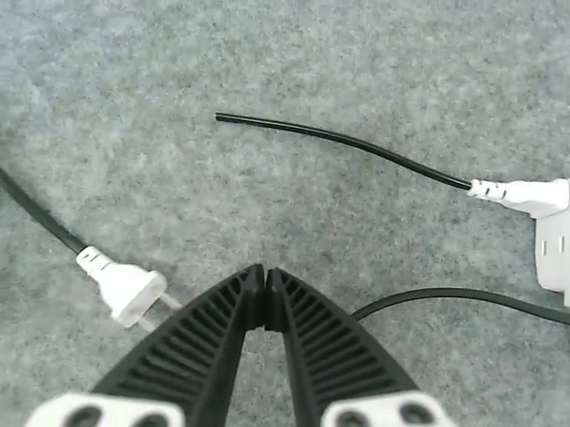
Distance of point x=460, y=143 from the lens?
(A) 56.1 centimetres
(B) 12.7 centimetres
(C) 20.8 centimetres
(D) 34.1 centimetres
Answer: (C)
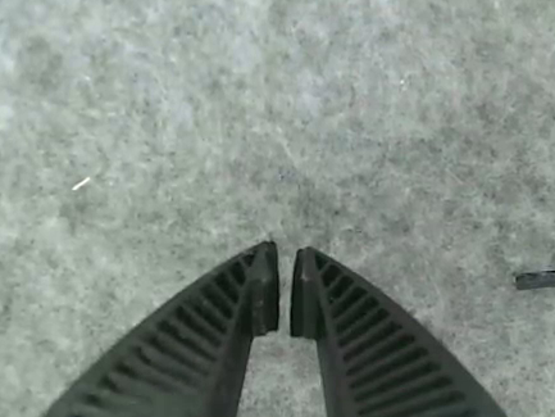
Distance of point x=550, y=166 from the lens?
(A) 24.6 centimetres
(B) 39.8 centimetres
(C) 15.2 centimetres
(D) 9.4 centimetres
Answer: (C)
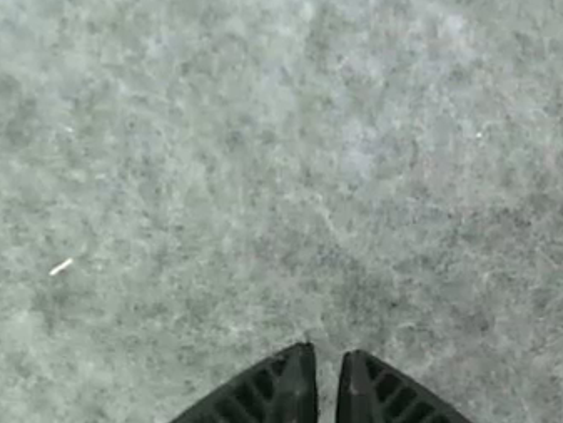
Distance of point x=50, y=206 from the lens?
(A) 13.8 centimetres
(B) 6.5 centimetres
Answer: (A)
